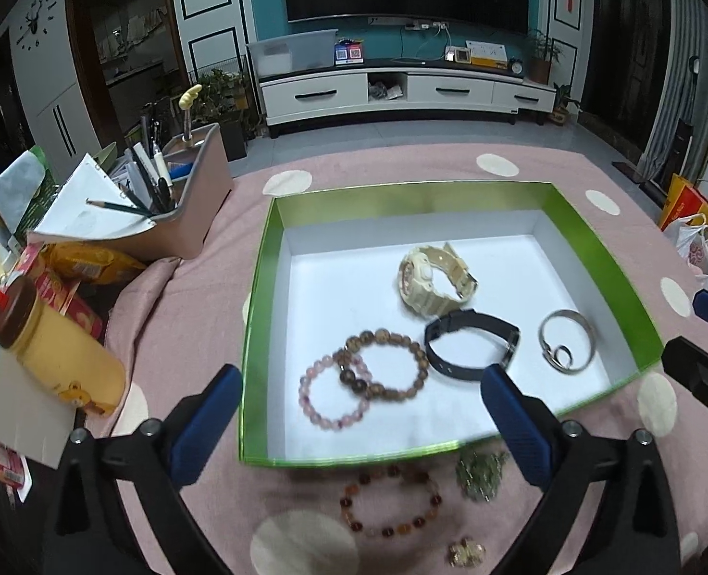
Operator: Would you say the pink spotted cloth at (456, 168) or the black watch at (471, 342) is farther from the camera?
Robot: the pink spotted cloth
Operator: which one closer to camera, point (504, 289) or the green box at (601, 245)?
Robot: the green box at (601, 245)
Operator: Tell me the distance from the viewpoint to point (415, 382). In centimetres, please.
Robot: roughly 20.2 centimetres
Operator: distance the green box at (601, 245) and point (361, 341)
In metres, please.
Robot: roughly 0.221 metres
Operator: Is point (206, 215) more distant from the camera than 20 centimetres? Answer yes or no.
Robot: yes
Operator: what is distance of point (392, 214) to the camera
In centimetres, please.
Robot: roughly 26.3 centimetres
